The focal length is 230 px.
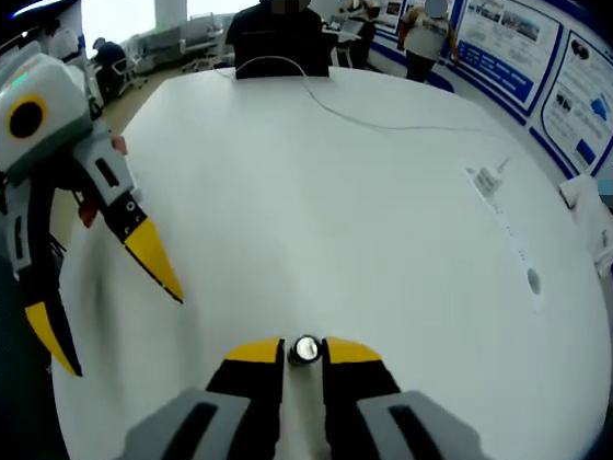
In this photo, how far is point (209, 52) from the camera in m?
2.756

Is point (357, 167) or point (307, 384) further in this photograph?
point (357, 167)

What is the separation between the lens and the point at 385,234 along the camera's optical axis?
0.715ft

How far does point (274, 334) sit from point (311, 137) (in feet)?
0.835

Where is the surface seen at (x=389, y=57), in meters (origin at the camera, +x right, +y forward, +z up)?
(1.309, 2.697, 2.708)

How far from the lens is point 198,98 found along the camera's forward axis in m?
0.370

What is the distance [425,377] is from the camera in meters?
0.141

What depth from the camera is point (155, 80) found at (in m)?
2.463

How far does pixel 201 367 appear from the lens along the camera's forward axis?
0.133 metres

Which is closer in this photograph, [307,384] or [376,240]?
[307,384]

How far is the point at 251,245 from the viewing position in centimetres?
19.6

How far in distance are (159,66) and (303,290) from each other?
15.885 feet

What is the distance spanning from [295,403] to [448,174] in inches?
13.72

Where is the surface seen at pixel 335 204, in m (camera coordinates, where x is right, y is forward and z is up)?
(0.030, 0.234, 0.026)

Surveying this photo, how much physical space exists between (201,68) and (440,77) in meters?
3.371

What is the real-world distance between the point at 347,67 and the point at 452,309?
2365 millimetres

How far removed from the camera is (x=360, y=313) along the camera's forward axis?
0.171 meters

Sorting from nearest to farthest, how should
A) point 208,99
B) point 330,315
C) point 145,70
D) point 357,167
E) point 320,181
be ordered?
point 330,315 < point 320,181 < point 357,167 < point 208,99 < point 145,70

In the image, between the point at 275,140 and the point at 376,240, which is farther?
the point at 275,140

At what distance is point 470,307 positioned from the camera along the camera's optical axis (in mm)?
179

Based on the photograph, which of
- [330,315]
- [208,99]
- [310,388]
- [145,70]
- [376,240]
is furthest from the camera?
[145,70]

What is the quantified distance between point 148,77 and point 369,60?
13.053 feet

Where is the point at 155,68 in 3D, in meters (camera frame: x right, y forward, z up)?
(-2.773, 2.773, 2.997)
